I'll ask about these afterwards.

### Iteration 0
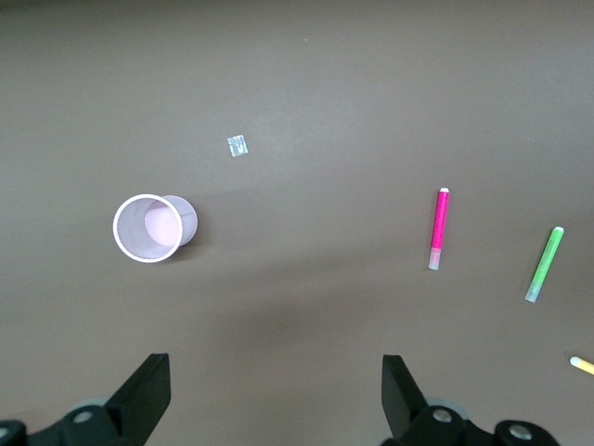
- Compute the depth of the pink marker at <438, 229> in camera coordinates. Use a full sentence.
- From the lens, the pink marker at <438, 229> is about 22.6 inches away.
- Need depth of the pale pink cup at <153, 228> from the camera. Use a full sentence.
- The estimated depth of the pale pink cup at <153, 228> from the camera is 21.7 inches.

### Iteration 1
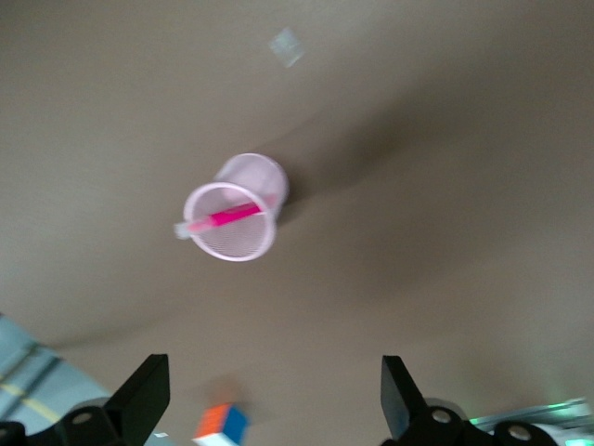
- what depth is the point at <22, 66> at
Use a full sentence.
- In this image, the depth of the point at <22, 66> is roughly 15.6 inches.
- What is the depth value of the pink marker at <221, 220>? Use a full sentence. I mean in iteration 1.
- The distance between the camera and the pink marker at <221, 220> comes out to 14.8 inches.
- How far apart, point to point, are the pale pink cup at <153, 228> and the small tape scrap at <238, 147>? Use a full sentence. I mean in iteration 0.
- distance from the pale pink cup at <153, 228> to the small tape scrap at <238, 147> is roughly 7.1 inches
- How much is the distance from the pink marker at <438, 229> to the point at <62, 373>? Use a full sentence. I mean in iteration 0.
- Taking depth into account, the pink marker at <438, 229> and the point at <62, 373> are 25.7 inches apart.
